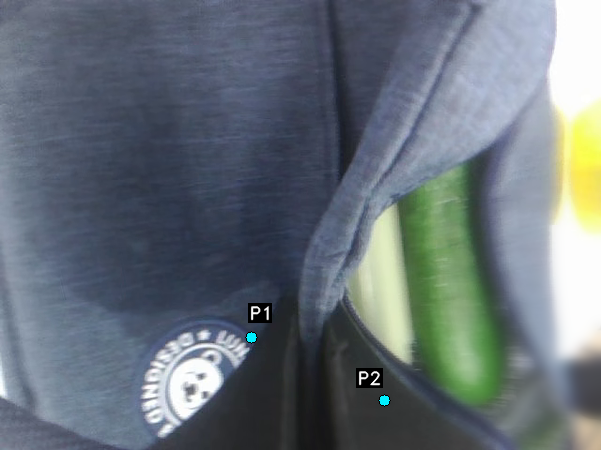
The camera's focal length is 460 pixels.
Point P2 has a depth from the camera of 73 mm.
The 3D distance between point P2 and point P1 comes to 75 mm.
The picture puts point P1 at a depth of 142 mm.
